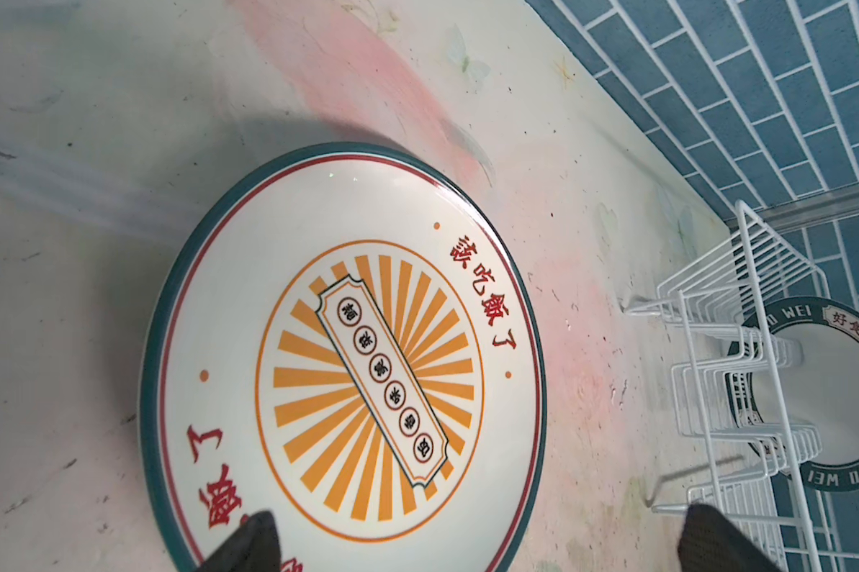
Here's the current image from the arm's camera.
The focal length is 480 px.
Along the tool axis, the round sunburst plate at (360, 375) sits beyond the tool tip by 114 millimeters.
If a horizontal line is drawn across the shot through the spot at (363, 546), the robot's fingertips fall above it.
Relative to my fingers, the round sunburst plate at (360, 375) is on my left.
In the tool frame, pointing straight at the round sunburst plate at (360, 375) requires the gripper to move down.
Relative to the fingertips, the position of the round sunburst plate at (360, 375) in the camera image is higher.
